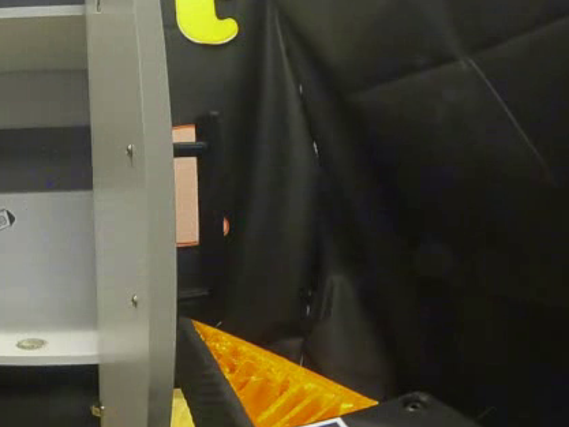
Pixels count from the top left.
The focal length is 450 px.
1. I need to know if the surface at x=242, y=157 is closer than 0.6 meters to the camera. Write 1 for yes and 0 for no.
1
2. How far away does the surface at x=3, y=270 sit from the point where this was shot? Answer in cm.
14.1 centimeters.
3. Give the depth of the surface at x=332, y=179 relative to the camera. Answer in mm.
239 millimeters.
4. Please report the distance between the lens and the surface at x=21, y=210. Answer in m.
0.142 meters.
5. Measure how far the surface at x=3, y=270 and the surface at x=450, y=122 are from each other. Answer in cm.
17.5 centimeters.
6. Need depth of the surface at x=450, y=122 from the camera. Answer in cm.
14.4 centimeters.
